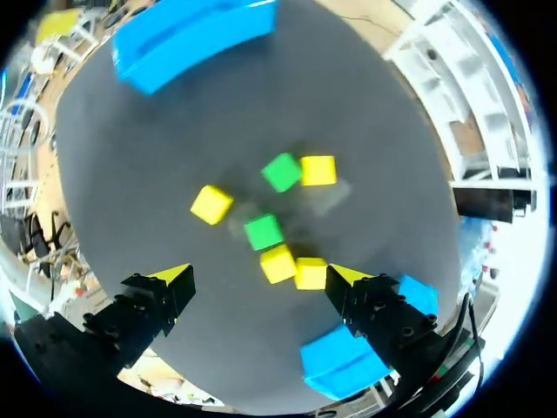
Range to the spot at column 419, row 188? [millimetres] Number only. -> 206
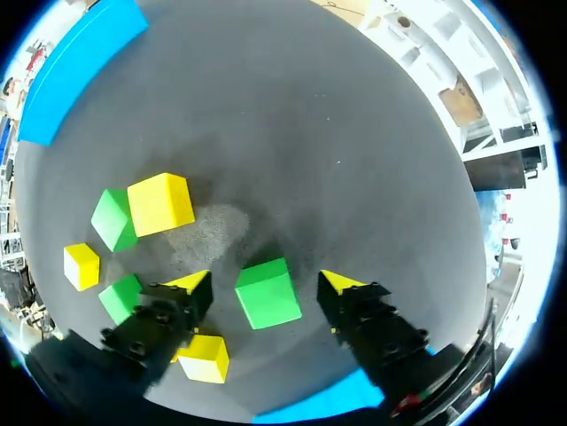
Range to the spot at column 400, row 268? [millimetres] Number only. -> 117
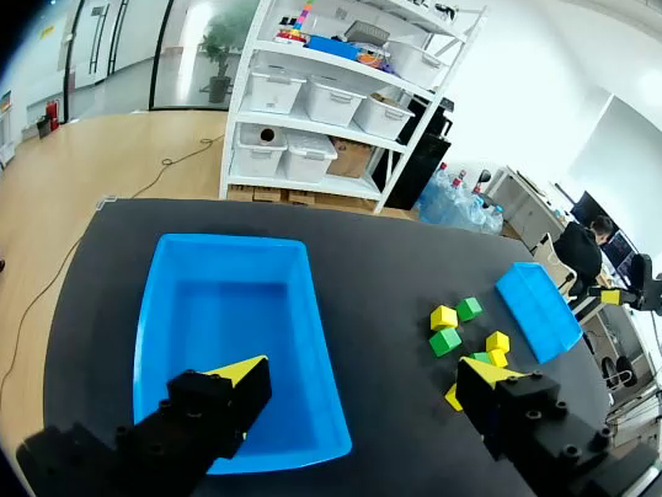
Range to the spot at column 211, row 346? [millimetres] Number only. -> 246
